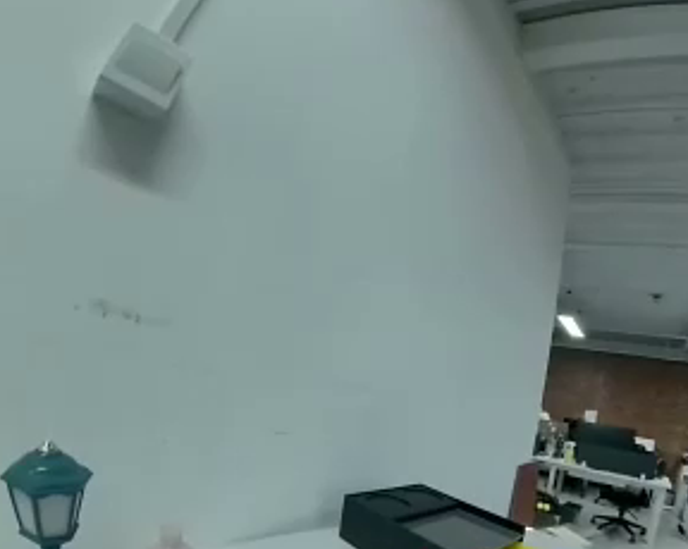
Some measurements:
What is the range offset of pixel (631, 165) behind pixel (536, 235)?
~1.1 ft
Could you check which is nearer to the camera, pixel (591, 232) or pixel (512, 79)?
Pixel (512, 79)
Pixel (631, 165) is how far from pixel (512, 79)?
~4.1 ft
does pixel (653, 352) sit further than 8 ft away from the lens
Yes
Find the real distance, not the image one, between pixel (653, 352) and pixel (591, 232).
~8.3 ft
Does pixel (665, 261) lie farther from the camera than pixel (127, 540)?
Yes
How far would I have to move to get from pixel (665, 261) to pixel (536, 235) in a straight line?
~7.5 ft
